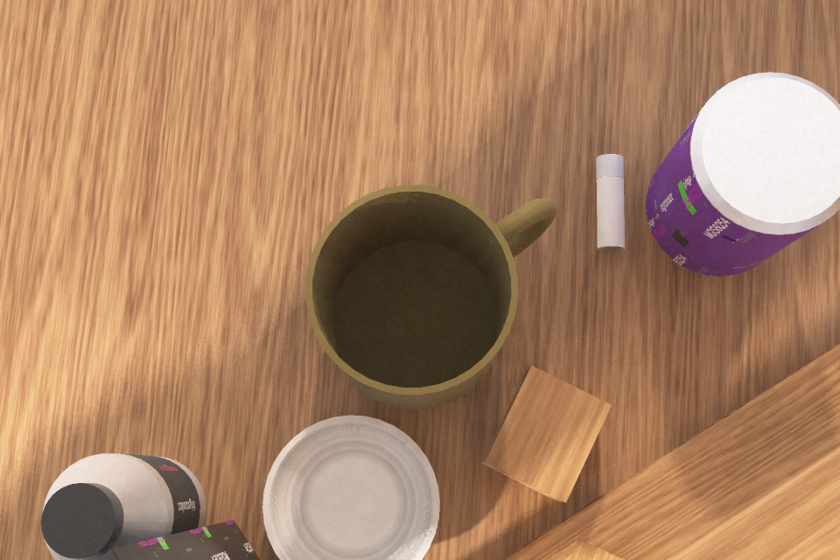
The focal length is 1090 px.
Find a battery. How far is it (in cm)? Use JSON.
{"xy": [610, 202], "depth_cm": 56.9}
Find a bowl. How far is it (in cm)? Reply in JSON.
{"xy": [351, 493], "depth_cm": 55.4}
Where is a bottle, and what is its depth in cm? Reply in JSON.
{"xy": [119, 504], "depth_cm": 45.1}
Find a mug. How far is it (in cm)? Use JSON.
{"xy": [417, 290], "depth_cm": 57.2}
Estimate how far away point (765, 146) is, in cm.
47.4
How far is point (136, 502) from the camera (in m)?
0.463
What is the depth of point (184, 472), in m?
0.541
